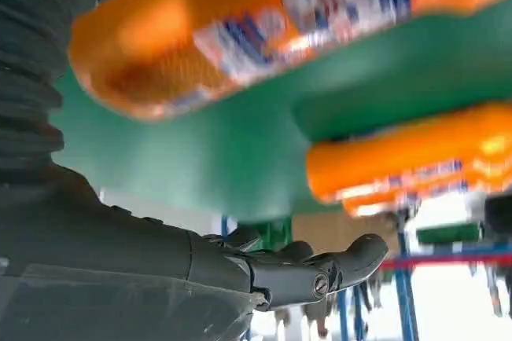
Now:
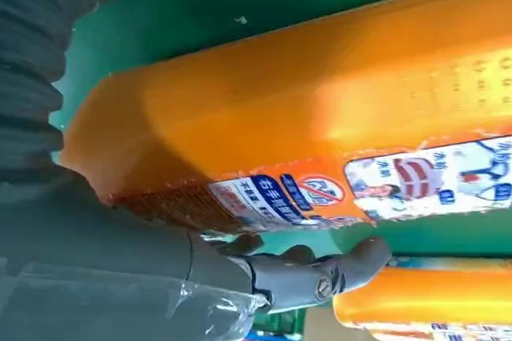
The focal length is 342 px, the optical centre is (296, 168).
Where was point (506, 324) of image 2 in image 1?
[438, 175]
